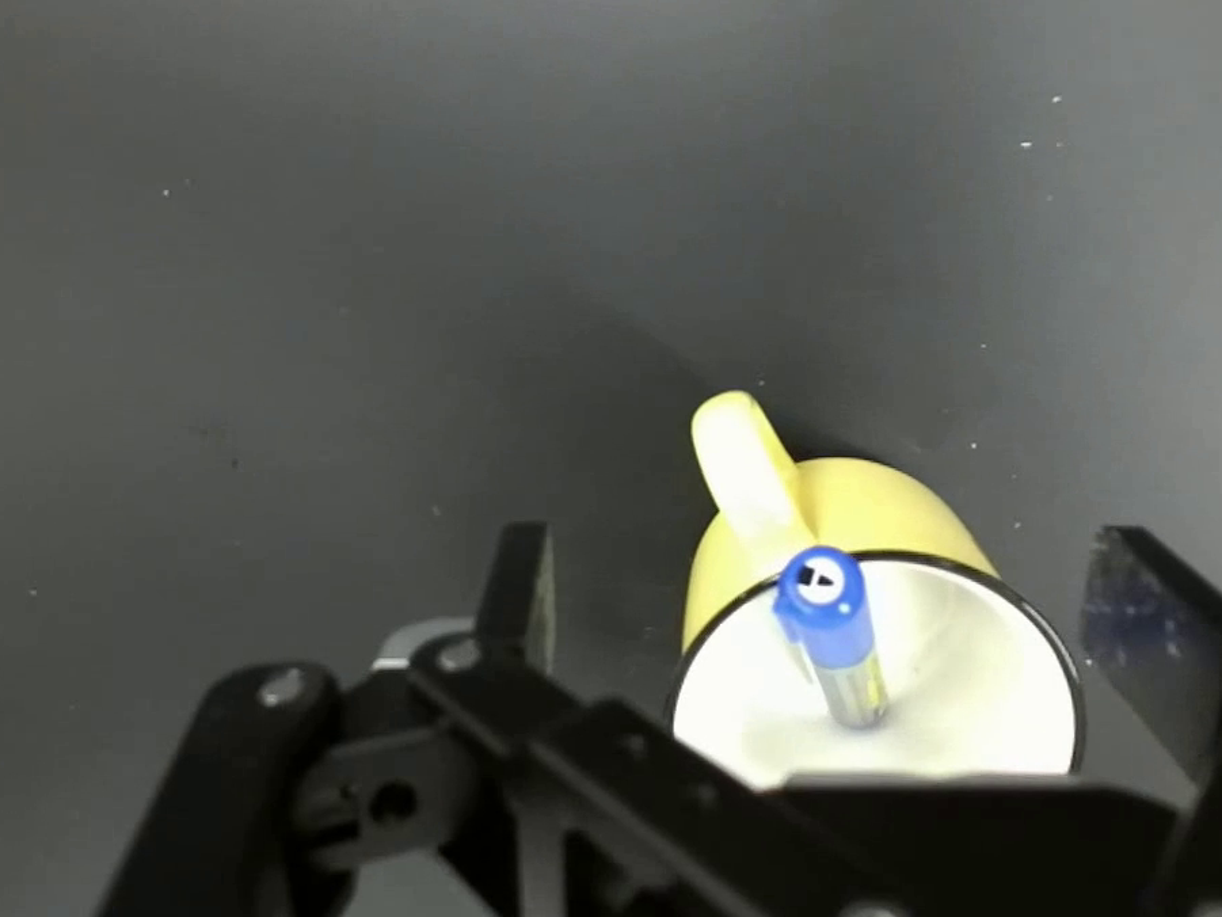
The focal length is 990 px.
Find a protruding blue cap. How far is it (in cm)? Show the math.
Location: (823, 593)
Endpoints: (778, 616), (865, 601)
Span in the image = sqrt((865 - 778)^2 + (616 - 601)^2) = 88 px
Physical span: about 1.7 cm
Distance = focal length * physical span / span in the image = 990 * 1.7 / 88 = 19.1 cm
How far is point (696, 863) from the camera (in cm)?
7.7
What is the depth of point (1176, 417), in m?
0.288
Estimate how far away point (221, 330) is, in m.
0.302
